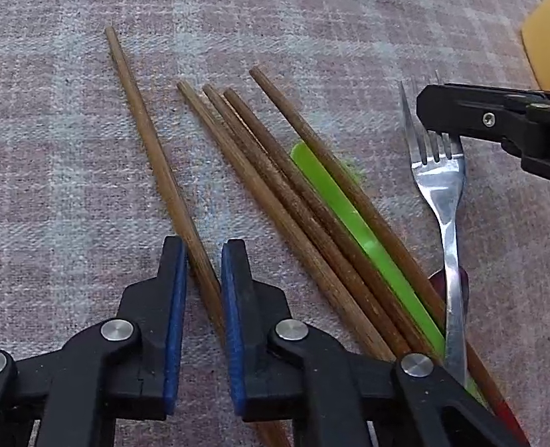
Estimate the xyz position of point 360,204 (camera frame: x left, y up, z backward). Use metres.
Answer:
(-0.031, 0.006, -0.146)

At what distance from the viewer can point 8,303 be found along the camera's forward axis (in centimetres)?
10.6

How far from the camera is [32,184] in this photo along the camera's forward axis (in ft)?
0.383

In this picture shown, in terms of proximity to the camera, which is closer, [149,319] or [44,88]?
[149,319]

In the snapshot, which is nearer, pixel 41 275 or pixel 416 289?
pixel 41 275

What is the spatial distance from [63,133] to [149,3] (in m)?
0.071

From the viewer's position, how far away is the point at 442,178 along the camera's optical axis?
0.169m

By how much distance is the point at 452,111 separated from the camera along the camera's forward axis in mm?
148

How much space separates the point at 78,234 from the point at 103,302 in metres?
0.023

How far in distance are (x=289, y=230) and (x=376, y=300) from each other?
0.042 metres

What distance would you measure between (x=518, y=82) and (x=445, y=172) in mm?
124

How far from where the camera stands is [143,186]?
130 millimetres

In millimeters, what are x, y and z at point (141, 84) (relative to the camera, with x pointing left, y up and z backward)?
(49, 51, -139)

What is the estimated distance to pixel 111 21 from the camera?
0.464 ft

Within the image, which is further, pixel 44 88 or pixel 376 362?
pixel 44 88

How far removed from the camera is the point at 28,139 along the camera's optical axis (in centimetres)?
11.9

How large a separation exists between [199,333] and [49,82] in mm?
104

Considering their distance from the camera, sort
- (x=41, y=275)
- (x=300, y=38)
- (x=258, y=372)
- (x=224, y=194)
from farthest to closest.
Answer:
(x=300, y=38) → (x=224, y=194) → (x=41, y=275) → (x=258, y=372)

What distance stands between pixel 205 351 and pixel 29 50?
12.9 centimetres

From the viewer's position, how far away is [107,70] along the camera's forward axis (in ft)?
0.446

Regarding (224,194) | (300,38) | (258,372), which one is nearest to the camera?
(258,372)

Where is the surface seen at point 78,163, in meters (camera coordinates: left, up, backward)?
(0.065, 0.019, -0.124)

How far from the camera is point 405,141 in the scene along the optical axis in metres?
0.174
